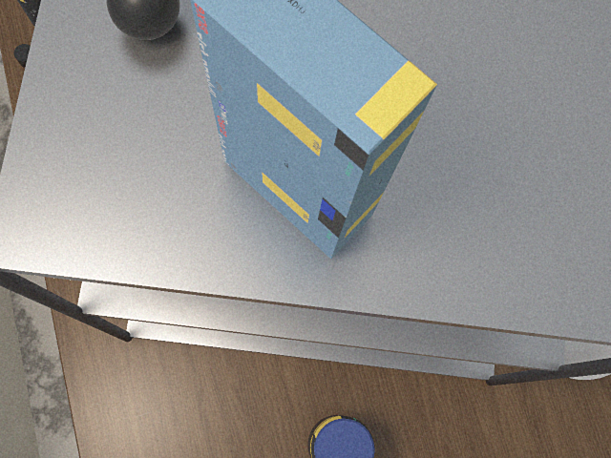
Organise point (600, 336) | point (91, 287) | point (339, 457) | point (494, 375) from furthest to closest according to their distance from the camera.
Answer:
point (494, 375) > point (339, 457) > point (91, 287) > point (600, 336)

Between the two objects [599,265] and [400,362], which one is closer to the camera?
[599,265]

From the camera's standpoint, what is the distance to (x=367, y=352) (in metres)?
0.806

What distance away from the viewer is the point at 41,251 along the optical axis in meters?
0.409

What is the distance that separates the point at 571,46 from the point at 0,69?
1.543 meters

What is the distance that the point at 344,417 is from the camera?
0.716m

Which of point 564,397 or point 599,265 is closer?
point 599,265

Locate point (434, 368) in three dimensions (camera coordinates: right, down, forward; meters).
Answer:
(0.146, 0.158, 0.805)

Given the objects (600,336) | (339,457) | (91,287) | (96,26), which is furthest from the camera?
(339,457)

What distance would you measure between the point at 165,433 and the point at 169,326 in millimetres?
117

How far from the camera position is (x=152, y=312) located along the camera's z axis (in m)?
0.606

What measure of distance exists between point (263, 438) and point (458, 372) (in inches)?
9.07

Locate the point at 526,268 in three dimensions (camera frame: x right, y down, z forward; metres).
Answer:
(0.129, 0.023, 0.418)

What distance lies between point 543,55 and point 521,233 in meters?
0.118

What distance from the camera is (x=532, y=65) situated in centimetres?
45.1

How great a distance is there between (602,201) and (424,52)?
14.3cm

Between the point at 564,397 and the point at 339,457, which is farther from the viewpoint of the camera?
the point at 564,397

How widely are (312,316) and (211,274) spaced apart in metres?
0.215

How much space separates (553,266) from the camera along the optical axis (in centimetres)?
41.9

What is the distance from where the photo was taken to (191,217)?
0.418 m

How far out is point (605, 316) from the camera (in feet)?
1.355

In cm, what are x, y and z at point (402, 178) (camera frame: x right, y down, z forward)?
(5.8, -3.0, 42.9)

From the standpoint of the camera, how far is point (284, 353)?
2.633 ft
